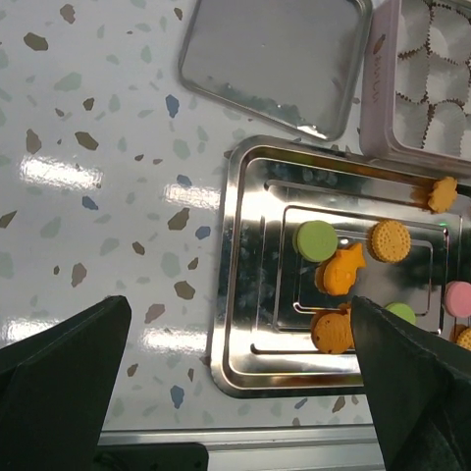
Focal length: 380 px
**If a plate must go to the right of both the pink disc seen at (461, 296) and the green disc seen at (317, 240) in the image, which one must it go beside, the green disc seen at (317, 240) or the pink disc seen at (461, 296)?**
the pink disc

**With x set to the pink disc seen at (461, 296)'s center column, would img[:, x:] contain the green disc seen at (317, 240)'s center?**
no

